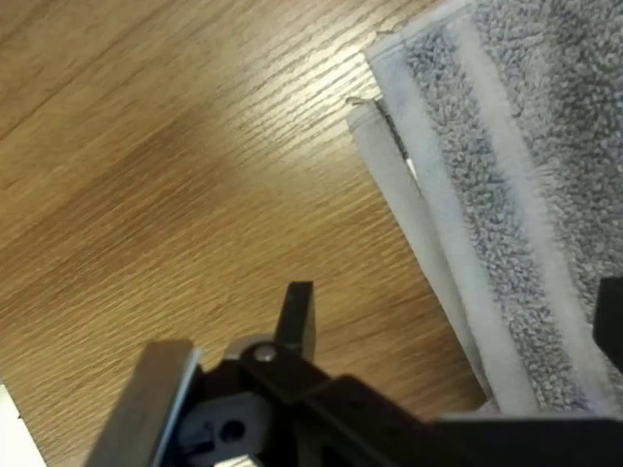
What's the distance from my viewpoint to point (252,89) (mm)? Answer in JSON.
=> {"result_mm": 234}
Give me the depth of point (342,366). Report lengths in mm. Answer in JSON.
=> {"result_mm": 233}
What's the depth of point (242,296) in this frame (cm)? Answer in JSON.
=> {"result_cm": 24.8}
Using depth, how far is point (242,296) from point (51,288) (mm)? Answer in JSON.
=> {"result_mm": 110}
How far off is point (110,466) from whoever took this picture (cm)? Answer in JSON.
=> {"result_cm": 8.5}
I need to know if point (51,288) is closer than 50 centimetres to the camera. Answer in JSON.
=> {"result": true}
